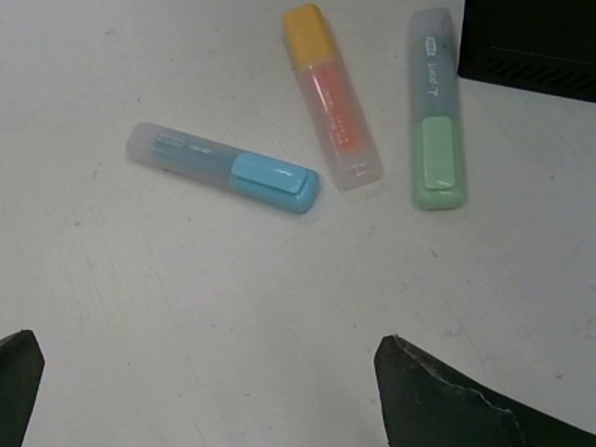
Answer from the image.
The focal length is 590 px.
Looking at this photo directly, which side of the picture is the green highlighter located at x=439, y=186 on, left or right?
Right.

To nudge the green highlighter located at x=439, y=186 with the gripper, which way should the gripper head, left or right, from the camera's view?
Right.

